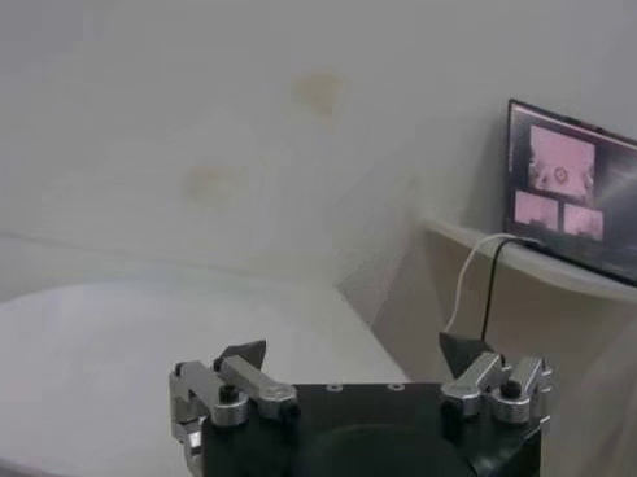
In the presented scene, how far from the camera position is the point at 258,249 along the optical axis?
747 millimetres

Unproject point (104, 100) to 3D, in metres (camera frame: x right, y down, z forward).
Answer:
(-0.319, -0.206, 0.650)

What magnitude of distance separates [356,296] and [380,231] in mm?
132

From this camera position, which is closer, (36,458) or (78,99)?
(36,458)

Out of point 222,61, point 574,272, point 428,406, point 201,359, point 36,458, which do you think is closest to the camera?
point 428,406

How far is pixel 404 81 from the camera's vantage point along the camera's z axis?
755mm

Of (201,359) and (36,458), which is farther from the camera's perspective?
(201,359)

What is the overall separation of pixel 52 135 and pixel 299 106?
37.2 cm

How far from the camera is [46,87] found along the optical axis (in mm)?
633

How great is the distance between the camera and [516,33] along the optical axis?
0.792 m

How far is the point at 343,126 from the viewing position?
74.4 cm

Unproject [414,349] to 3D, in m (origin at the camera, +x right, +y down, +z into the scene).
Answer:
(0.198, 0.228, 0.869)

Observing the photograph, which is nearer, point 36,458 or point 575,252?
point 36,458

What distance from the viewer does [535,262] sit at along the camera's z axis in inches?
20.46

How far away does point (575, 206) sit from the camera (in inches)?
30.60

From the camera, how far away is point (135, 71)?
653 millimetres

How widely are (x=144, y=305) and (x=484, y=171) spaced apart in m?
0.661

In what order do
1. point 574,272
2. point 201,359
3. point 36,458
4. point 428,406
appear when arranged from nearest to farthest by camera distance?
point 428,406 → point 36,458 → point 201,359 → point 574,272

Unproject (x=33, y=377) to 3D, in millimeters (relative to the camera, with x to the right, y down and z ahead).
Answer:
(-216, 106, 328)

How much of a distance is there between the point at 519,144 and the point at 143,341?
27.37 inches

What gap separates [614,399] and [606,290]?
2.455 ft

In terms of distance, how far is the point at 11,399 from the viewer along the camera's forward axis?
297 millimetres

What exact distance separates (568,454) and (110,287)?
109.9 centimetres
